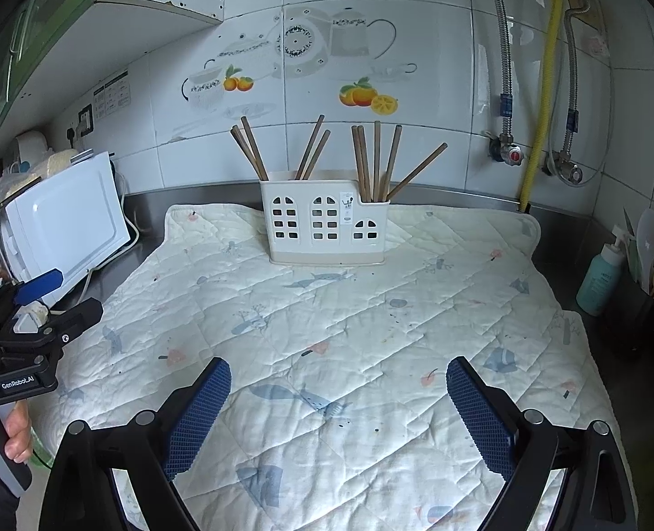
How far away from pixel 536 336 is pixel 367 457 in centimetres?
26.8

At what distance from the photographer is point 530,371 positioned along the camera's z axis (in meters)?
0.241

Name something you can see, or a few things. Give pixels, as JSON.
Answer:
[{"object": "teal pump bottle", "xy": [602, 280]}, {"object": "yellow pipe", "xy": [543, 93]}]

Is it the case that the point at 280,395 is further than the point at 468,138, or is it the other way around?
the point at 468,138

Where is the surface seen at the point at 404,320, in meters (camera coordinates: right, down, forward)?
(0.097, 0.069, 0.337)

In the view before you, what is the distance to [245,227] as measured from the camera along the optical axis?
1.798 feet

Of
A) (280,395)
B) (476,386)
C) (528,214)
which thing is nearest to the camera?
(476,386)

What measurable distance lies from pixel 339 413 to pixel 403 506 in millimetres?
107

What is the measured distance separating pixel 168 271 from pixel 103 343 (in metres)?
0.192

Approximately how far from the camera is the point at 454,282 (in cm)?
40.1

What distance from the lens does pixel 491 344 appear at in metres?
0.286

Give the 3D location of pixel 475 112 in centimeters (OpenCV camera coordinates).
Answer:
(25.3, -27.2, 38.2)

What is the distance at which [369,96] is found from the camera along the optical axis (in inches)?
16.23

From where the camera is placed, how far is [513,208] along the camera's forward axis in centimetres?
42.9

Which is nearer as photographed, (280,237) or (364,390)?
(364,390)

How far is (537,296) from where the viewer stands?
0.355 metres

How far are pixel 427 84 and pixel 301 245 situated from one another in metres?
0.352

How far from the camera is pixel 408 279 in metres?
0.415
